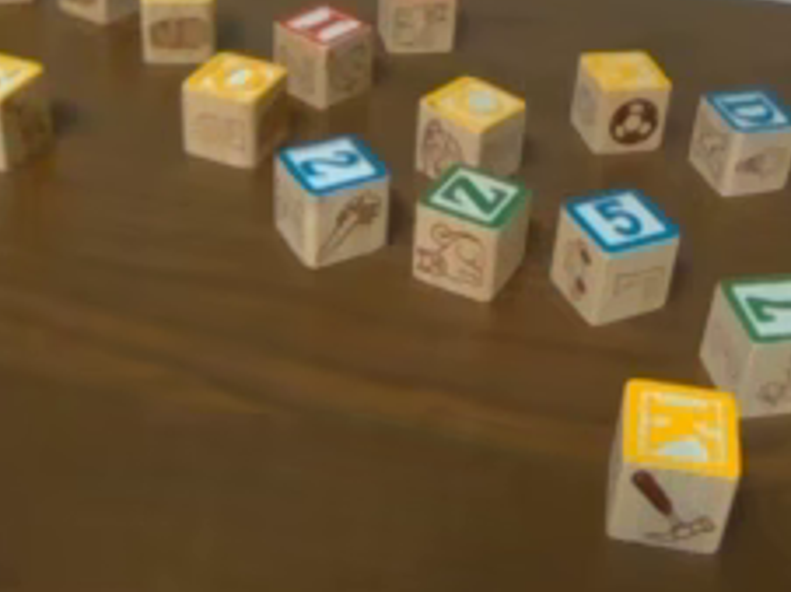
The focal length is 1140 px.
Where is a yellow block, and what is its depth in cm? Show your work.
Position in the image: (684, 439)
Endpoints: (624, 421), (735, 436)
Apparent size = √((735 − 624)² + (436 − 421)²) = 112 px
True size ≈ 2.9 cm
Distance = focal length × true size ÷ apparent size = 1140 × 2.9 ÷ 112 = 29.5 cm
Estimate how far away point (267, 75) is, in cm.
42.6
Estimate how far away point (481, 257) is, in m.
0.37
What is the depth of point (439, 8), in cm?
50.9
